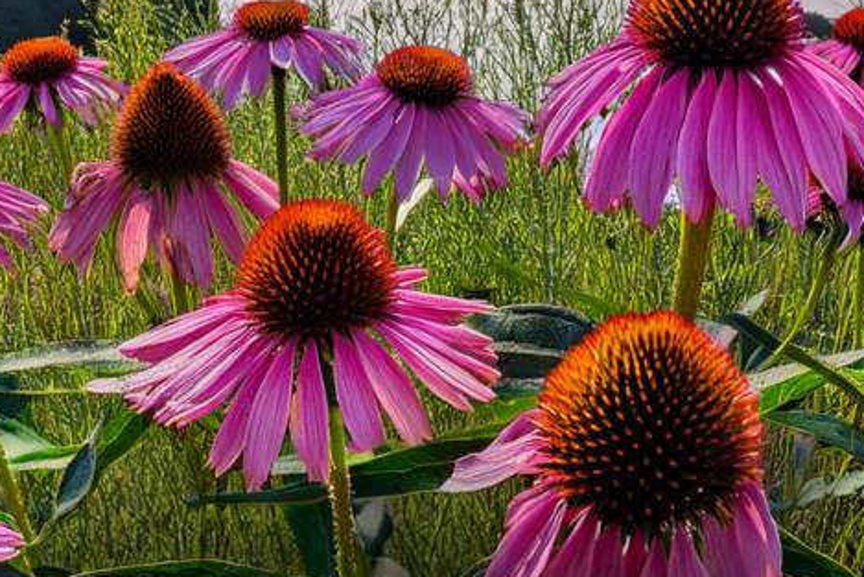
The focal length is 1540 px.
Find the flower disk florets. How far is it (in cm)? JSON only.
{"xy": [651, 424], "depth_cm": 27.6}
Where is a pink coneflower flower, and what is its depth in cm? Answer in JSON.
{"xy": [310, 347], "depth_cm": 31.0}
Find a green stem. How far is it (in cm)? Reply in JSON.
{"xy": [0, 458], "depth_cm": 33.3}
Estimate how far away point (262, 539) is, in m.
0.438
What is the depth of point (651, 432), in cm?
27.5
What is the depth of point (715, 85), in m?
0.332
